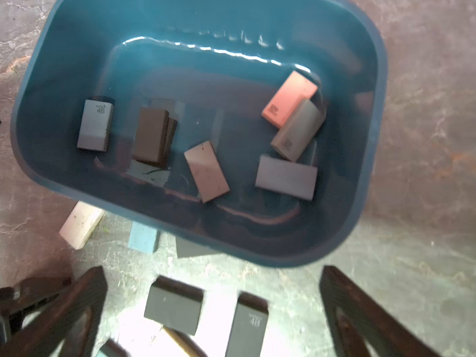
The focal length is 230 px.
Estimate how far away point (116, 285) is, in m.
0.203
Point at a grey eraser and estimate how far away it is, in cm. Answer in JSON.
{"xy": [286, 177], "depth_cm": 18.1}
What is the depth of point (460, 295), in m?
0.163
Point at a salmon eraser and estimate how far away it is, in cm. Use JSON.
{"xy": [298, 88], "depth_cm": 19.2}
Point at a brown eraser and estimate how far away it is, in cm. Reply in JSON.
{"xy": [148, 153], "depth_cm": 19.3}
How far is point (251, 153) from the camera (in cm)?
19.9
